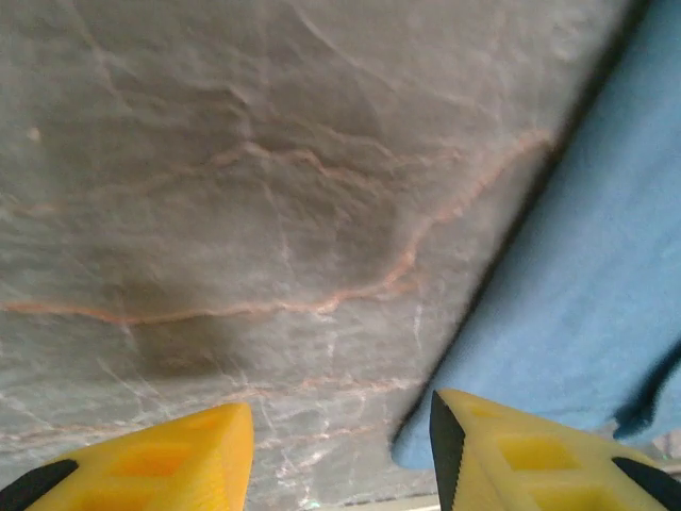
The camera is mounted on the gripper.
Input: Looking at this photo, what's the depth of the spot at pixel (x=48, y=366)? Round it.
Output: 9 centimeters
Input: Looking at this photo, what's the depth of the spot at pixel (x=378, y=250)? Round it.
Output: 9 centimeters
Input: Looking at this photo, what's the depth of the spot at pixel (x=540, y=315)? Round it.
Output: 12 centimeters
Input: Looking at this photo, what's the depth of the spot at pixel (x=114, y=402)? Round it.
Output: 10 centimeters
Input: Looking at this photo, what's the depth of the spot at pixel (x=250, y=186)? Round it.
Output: 7 centimeters
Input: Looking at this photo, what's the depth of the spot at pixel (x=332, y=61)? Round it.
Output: 6 centimeters
